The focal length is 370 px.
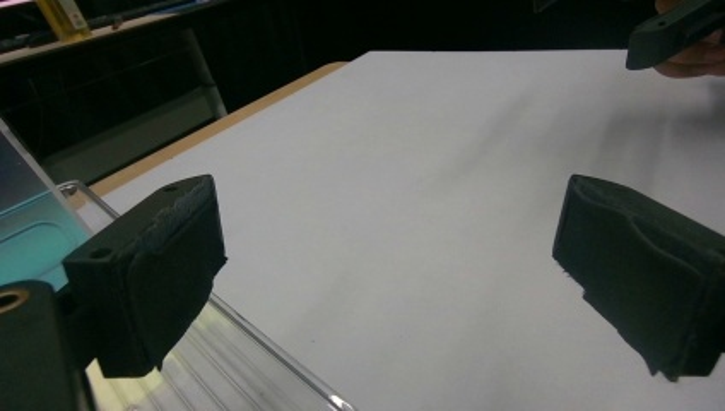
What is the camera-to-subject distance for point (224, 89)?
7.196ft

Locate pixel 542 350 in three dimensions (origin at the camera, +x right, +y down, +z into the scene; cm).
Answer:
(8.4, 6.7, 17.2)

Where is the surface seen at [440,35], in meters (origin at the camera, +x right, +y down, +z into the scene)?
(0.255, -0.555, 1.204)

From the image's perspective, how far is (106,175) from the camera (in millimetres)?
1514

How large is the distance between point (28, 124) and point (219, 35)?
1055mm

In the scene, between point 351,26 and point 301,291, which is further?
point 351,26

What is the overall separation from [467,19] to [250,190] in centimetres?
103.0

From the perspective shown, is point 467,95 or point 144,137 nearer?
point 467,95

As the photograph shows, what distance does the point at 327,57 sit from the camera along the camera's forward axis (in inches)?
57.85

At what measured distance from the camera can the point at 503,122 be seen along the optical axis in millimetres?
365

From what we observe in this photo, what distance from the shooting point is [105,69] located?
1.61 meters

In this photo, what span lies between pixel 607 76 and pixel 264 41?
2266 millimetres

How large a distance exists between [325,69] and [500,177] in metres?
0.49

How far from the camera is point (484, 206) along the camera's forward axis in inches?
10.43

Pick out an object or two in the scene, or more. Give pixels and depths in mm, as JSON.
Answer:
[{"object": "tray", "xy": [247, 360], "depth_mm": 194}]

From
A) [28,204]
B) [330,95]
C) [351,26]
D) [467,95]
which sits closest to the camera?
[28,204]

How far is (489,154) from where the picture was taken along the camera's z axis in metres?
0.32

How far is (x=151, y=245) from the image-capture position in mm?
69
